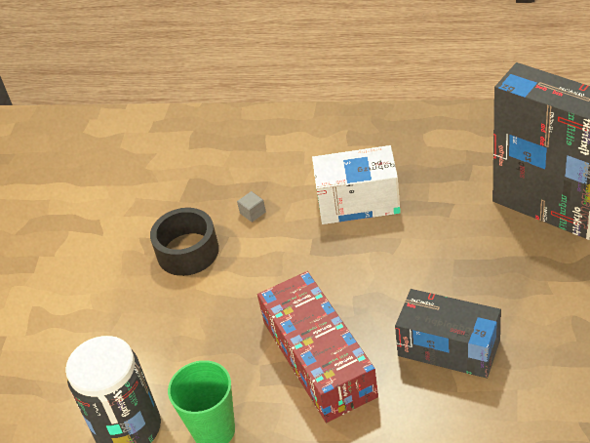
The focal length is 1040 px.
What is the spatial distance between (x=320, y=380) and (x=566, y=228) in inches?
18.00

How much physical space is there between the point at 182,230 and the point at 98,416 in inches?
15.79

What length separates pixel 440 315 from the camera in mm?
1344

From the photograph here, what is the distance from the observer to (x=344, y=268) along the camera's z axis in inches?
59.48

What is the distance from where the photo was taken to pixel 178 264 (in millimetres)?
1524

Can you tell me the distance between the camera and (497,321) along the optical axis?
133.3 cm

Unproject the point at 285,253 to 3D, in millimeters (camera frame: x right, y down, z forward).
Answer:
(-15, 47, 1547)

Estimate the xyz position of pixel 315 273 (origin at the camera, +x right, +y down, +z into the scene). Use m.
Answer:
(0.030, 0.076, 1.511)

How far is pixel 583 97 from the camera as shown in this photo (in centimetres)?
136.8

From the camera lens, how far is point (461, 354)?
4.368ft

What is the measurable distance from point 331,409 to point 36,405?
1.336ft

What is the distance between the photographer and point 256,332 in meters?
1.450

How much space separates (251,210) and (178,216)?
10.9 cm

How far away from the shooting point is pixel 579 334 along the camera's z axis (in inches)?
54.24

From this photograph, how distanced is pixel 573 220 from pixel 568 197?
42 millimetres

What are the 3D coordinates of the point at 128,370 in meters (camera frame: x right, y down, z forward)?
(-0.200, 0.178, 1.248)

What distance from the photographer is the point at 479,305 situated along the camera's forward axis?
1346 mm

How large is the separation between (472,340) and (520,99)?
33.5 cm
